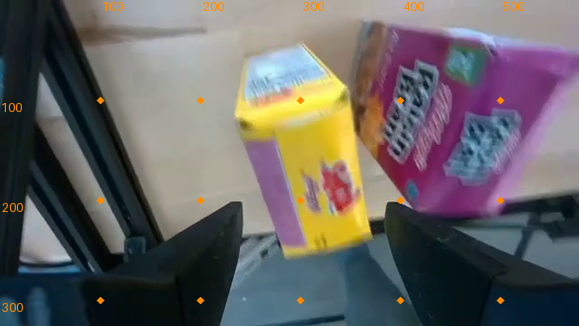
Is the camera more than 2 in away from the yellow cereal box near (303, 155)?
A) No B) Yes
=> B) Yes
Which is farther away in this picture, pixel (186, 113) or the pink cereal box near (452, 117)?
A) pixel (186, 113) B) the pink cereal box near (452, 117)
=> A) pixel (186, 113)
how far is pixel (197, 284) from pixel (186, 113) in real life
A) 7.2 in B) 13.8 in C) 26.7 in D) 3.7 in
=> A) 7.2 in
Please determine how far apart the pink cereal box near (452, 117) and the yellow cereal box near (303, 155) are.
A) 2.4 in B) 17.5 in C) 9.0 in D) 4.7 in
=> A) 2.4 in
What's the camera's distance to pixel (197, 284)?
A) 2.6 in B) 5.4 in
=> A) 2.6 in
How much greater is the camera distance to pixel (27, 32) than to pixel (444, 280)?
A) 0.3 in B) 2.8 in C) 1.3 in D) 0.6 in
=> B) 2.8 in
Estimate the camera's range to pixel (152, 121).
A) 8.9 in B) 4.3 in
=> A) 8.9 in
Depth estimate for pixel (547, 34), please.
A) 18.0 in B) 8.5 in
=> B) 8.5 in
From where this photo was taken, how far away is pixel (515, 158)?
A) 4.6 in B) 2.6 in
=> A) 4.6 in
